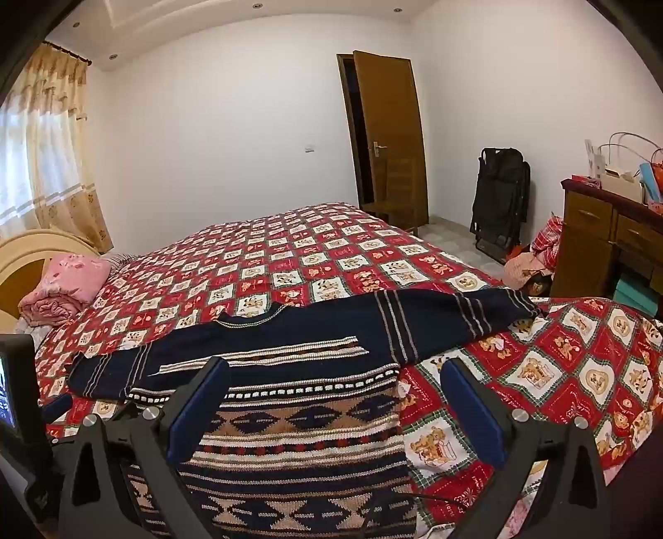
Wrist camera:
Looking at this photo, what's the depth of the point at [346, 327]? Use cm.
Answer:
Around 46.8 centimeters.
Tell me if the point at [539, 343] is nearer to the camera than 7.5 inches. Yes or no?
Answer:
no
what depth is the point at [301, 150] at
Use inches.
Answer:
I'd estimate 86.7 inches.
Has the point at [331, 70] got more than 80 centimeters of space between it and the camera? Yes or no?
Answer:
yes
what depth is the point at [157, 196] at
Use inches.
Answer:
It's 71.2 inches away.
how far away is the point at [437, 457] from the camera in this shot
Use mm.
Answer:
The point at [437, 457] sits about 239 millimeters away.
